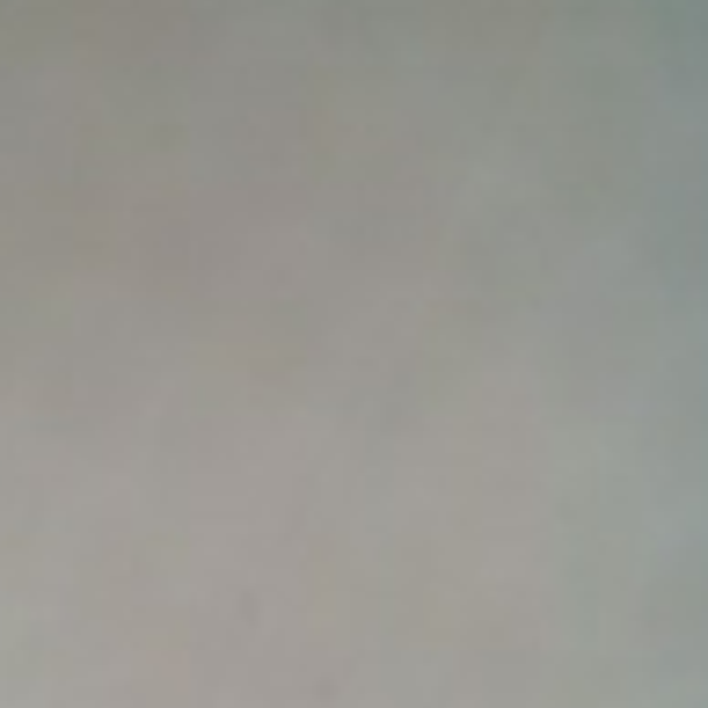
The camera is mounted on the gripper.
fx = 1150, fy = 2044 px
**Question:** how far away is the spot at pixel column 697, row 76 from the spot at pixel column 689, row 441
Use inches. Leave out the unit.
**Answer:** 0.5

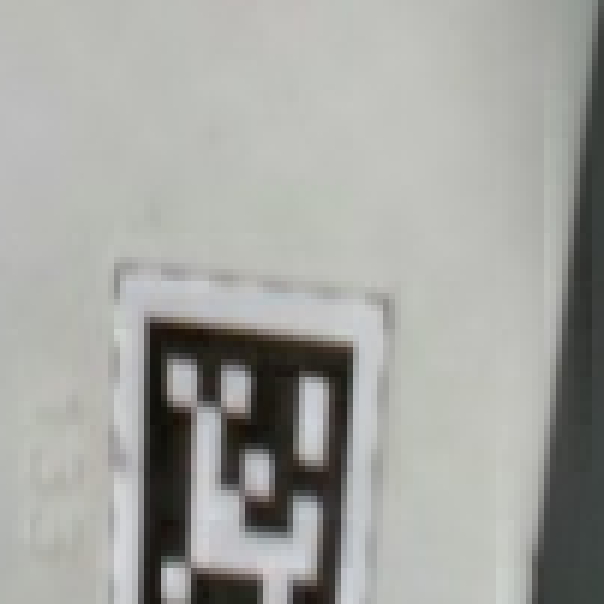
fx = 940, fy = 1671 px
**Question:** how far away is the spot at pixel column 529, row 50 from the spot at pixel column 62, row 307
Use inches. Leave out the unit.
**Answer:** 1.8

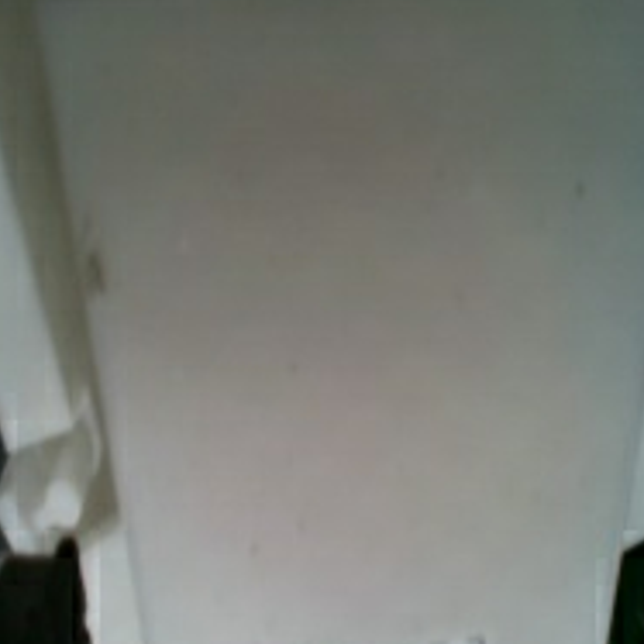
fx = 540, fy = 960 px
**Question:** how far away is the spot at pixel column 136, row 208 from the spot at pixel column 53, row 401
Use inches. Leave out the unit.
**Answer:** 2.3

